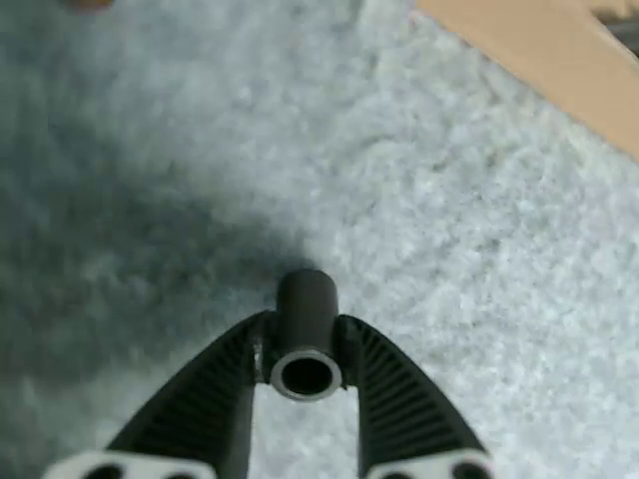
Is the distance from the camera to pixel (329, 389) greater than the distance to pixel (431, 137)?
no
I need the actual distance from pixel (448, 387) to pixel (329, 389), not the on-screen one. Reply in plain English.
Roughly 5.5 cm in a straight line.
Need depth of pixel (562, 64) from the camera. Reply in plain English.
The depth is 14.8 cm.
